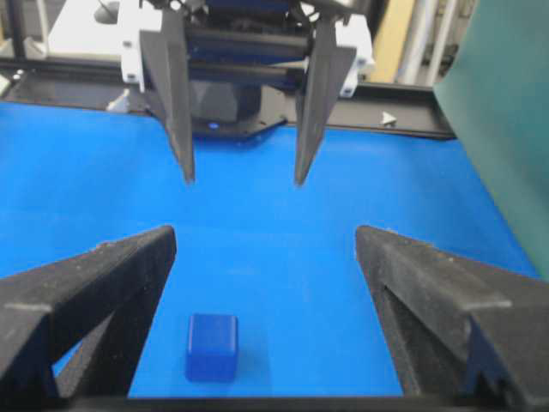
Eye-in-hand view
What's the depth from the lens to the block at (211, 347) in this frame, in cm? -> 42.0 cm.
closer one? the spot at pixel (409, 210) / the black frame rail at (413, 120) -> The spot at pixel (409, 210).
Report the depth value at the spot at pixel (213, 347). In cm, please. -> 42.0 cm.
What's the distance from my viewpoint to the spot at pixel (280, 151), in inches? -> 29.6 in.
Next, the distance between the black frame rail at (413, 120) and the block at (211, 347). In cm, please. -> 58.9 cm.
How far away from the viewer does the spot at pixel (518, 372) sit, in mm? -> 77 mm.
